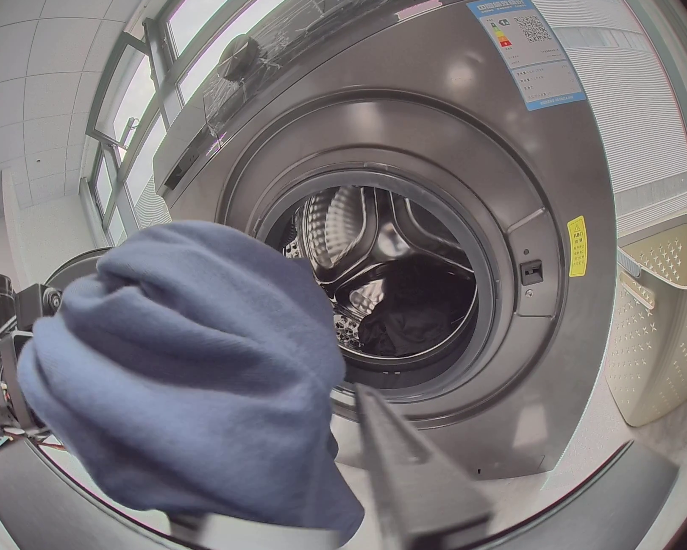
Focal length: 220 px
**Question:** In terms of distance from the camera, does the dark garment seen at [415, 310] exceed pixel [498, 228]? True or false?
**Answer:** True.

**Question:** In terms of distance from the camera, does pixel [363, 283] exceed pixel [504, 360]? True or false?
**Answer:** True.

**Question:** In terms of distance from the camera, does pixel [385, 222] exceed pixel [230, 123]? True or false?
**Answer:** True.

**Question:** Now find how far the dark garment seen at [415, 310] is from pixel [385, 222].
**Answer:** 8.2 inches.

